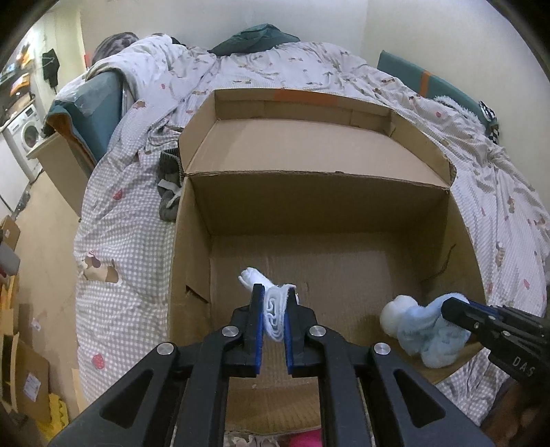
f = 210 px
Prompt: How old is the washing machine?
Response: The photo can't tell me the age of the washing machine.

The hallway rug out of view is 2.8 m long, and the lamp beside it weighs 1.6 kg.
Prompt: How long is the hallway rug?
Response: The hallway rug is 2.8 m long.

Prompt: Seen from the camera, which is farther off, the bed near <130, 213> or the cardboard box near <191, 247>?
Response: the bed

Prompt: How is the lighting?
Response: Bright and fairly even.

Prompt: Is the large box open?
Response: Yes, it's open.

